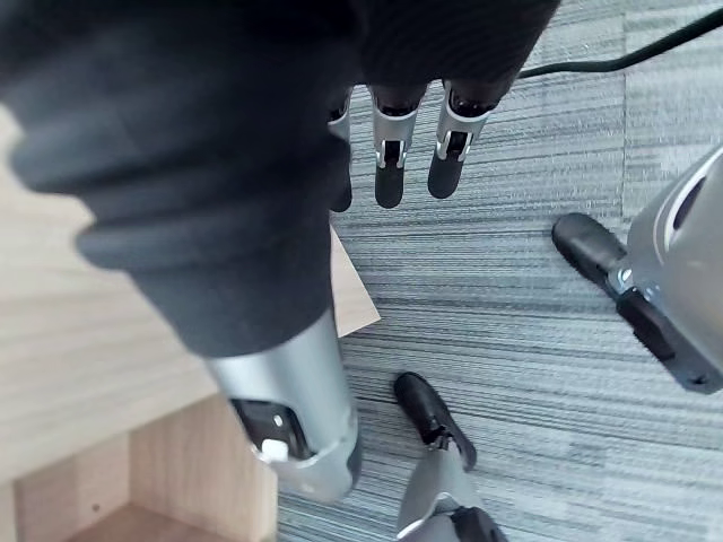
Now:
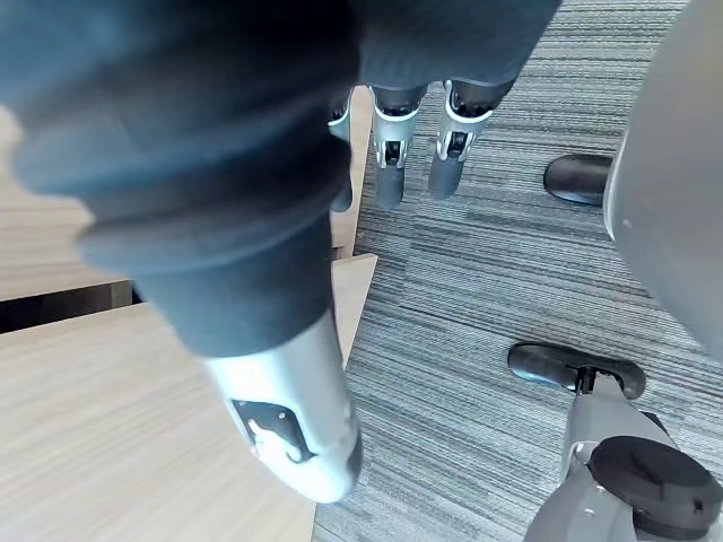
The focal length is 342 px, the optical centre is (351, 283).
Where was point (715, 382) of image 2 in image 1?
[621, 423]
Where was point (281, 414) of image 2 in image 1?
on the gripper
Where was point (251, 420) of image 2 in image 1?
on the gripper
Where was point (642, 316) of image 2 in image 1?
[540, 371]
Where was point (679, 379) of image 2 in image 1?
[590, 426]
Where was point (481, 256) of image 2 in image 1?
[394, 336]
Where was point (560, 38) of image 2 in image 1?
[416, 153]
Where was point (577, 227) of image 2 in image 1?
[466, 300]
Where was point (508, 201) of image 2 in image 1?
[406, 284]
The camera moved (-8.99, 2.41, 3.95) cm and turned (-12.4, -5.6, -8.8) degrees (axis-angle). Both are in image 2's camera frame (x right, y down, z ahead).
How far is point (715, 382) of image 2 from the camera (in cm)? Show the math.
Match in image 1: (621, 423)
Lens distortion: too large to triangulate
Estimated depth ≈ 48.5 cm
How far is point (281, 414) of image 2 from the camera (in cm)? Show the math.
Match in image 1: it moves with the camera, so can't triangulate
Estimated depth ≈ 6.0 cm
